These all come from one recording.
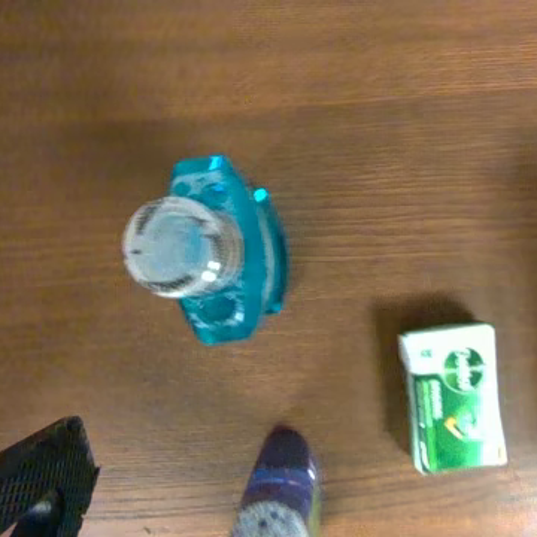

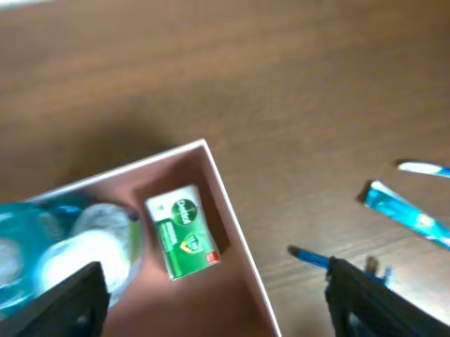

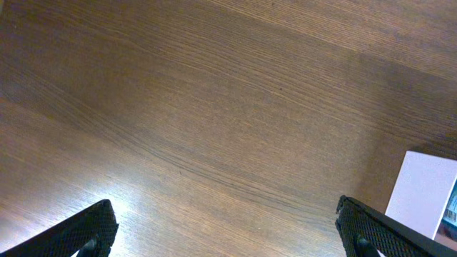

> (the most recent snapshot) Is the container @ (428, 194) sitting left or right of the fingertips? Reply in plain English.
I'm going with right.
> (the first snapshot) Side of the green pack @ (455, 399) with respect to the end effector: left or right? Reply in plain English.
Looks like right.
